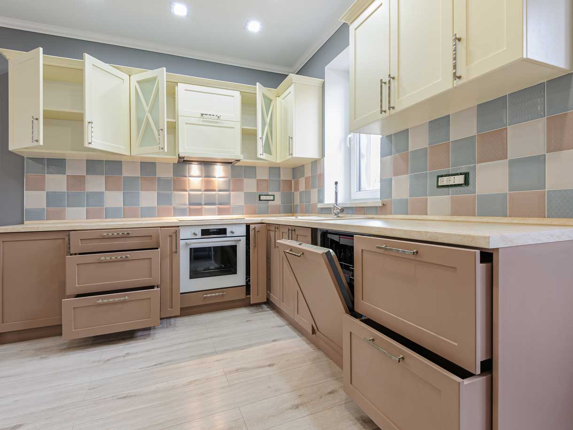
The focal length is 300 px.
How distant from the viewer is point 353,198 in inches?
111

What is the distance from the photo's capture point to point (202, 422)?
1319 millimetres

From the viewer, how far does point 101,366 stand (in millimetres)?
1825

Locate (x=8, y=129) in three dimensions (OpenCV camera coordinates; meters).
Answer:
(-2.26, -0.70, 2.48)

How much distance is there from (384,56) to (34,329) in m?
3.01

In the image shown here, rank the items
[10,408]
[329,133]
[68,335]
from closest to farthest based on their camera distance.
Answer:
1. [10,408]
2. [68,335]
3. [329,133]

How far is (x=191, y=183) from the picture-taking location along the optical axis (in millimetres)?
3158

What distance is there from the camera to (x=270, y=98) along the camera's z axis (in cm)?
316

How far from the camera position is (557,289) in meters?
0.92

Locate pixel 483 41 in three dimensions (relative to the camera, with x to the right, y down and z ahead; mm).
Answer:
(755, -662, 1120)

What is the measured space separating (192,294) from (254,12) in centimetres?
242

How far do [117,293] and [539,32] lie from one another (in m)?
2.69

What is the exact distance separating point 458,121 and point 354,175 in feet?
4.36

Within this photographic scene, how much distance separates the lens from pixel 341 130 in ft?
9.63

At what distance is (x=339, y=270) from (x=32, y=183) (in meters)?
2.79

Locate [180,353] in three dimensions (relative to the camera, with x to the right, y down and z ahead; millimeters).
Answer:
(-689, 900, 1956)

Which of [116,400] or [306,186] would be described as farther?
[306,186]

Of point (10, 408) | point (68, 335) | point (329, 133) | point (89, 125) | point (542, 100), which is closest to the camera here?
point (542, 100)

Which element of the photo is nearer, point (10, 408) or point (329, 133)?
point (10, 408)

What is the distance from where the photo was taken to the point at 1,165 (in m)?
2.55

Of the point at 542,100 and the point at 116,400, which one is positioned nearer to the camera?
the point at 542,100

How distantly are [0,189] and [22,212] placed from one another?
0.77ft

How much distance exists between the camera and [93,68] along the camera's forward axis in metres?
2.39
